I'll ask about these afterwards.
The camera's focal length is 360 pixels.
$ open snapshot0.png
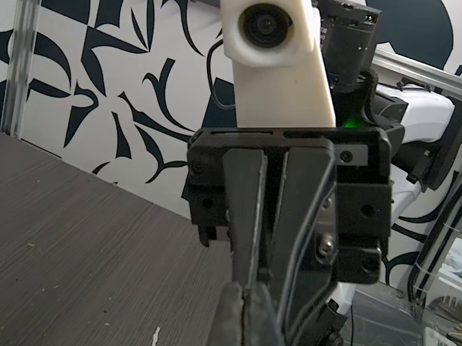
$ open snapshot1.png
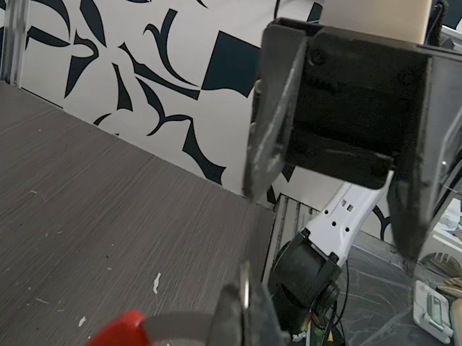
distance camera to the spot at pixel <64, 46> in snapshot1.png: 837 mm
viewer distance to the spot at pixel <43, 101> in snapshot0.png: 898 mm
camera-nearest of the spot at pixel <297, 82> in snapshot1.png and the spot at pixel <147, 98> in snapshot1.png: the spot at pixel <297, 82> in snapshot1.png
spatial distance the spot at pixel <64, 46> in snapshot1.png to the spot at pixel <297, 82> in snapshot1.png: 849 mm
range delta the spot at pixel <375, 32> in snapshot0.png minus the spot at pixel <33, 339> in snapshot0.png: -296 mm
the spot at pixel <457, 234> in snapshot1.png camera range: 832 mm
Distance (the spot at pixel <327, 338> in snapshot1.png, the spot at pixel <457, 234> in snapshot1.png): 461 mm
